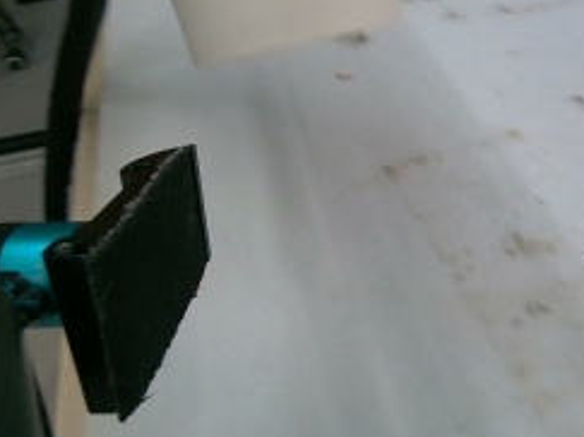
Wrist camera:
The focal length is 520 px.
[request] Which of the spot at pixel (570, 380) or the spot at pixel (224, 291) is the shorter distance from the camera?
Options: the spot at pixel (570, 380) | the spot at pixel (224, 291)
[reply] the spot at pixel (570, 380)
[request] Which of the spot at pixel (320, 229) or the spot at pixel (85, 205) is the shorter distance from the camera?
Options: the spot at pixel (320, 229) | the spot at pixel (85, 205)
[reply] the spot at pixel (320, 229)
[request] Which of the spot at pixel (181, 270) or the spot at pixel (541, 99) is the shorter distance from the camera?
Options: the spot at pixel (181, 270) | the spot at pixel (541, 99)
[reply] the spot at pixel (181, 270)
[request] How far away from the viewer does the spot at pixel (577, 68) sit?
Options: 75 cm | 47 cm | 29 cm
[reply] 29 cm
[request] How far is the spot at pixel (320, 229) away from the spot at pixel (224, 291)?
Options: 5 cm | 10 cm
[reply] 5 cm
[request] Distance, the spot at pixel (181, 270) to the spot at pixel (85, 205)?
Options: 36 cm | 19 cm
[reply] 19 cm
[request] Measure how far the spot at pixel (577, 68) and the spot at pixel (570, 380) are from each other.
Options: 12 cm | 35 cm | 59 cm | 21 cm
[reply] 21 cm
